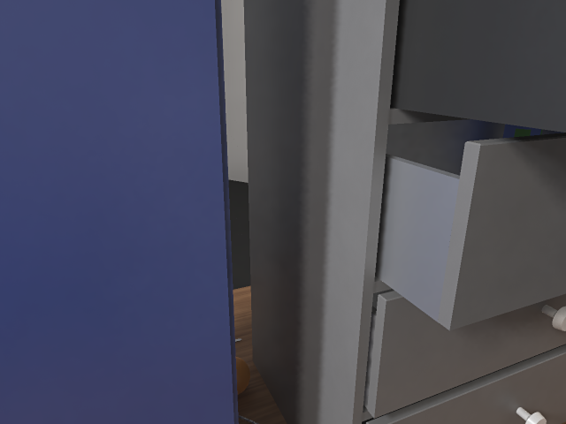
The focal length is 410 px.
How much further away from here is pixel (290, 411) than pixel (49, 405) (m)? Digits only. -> 0.237
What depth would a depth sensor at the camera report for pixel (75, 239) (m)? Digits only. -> 0.308
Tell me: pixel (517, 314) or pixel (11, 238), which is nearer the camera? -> pixel (11, 238)
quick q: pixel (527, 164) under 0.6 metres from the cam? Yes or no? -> yes
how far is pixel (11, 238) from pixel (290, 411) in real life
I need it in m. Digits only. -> 0.442
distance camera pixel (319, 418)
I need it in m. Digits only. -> 0.492
